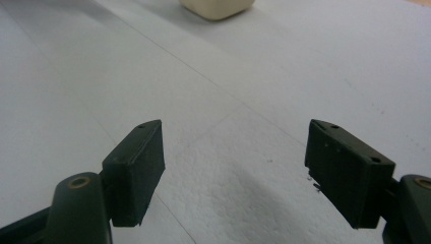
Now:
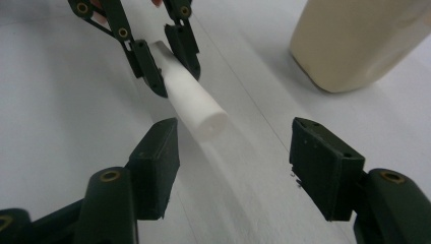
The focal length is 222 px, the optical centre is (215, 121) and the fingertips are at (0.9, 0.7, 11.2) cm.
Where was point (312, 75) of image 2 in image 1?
[200, 11]
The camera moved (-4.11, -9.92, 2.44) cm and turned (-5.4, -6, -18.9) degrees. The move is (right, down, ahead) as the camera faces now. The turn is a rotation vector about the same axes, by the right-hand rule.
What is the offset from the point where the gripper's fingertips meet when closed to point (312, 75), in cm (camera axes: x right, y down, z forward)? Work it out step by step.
Match in image 1: (200, 11)
Lens distortion: small
Corrected for the turn = (200, 11) rotated by (5.4, 6, 18.9) degrees = (265, -12)
Parallax in y = -12 - 75 = -87 px
Pixels from centre = -12 - 121 = -133 px
Depth = (focal length * move down - pixels from centre * move ahead) / parallax = (222 * (-9.92) - (-133) * 2.44) / (-87) = (-2202.24 - (-324.52)) / (-87) = -1877.72 / (-87) = 21.6 cm
Right of the camera ~ 9.6 cm
Down from the camera ~ -4.5 cm
Offset = (right, down, depth) - fingertips = (9.6, -4.5, 21.6) - (0.9, 0.7, 11.2) = (8.7, -5.2, 10.4) cm
If I closed now, would that point be between the fingertips? no
